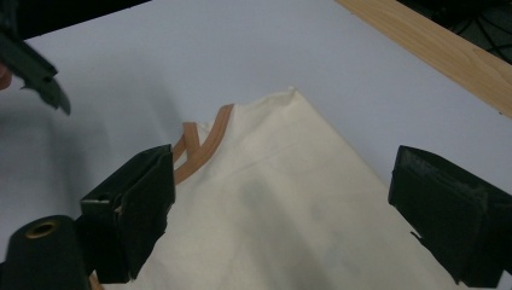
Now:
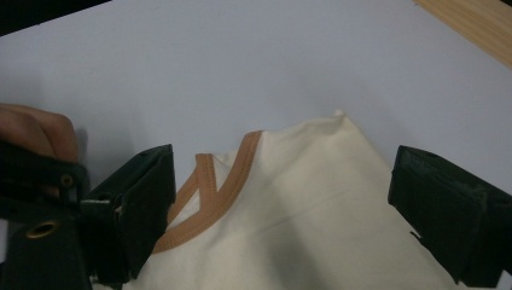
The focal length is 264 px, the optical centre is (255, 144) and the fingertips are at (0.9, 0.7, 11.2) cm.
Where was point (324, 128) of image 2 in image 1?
[281, 100]
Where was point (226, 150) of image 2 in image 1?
[206, 120]
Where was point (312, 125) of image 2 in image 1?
[271, 98]
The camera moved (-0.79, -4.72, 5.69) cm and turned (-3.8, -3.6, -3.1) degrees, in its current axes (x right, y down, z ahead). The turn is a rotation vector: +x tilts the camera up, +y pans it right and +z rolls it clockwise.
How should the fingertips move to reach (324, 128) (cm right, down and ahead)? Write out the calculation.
In image 1: (281, 100)
Lens distortion: small
With the camera's turn undone = (281, 100) rotated by (3.8, 3.6, 3.1) degrees = (301, 83)
Disparity in y = 83 - 128 = -45 px
Pixels from centre = 83 - 144 = -61 px
Depth = (focal length * move down - pixels from centre * move ahead) / disparity = (264 * (-4.72) - (-61) * 5.69) / (-45) = (-1246.08 - (-347.09)) / (-45) = -898.99 / (-45) = 20.0 cm
Right of the camera = (x - centre x) * depth / focal length = (324 - 255) * 20.0 / 264 = 5.2 cm
Down from the camera = (y - centre y) * depth / focal length = (128 - 144) * 20.0 / 264 = -1.2 cm
From the fingertips = (right, down, depth) - fingertips = (5.2, -1.2, 20.0) - (0.9, 0.7, 11.2) = (4.3, -1.9, 8.8) cm
Would the fingertips close on that exact spot? no
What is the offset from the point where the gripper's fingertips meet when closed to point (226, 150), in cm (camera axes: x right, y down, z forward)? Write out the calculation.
In image 1: (206, 120)
Lens distortion: small
With the camera's turn undone = (206, 120) rotated by (3.8, 3.6, 3.1) degrees = (224, 100)
Disparity in y = 100 - 150 = -50 px
Pixels from centre = 100 - 144 = -44 px
Depth = (focal length * move down - pixels from centre * move ahead) / disparity = (264 * (-4.72) - (-44) * 5.69) / (-50) = (-1246.08 - (-250.36)) / (-50) = -995.72 / (-50) = 19.9 cm
Right of the camera = (x - centre x) * depth / focal length = (226 - 255) * 19.9 / 264 = -2.2 cm
Down from the camera = (y - centre y) * depth / focal length = (150 - 144) * 19.9 / 264 = 0.5 cm
From the fingertips = (right, down, depth) - fingertips = (-2.2, 0.5, 19.9) - (0.9, 0.7, 11.2) = (-3.1, -0.2, 8.7) cm
Would the fingertips close on that exact spot? no
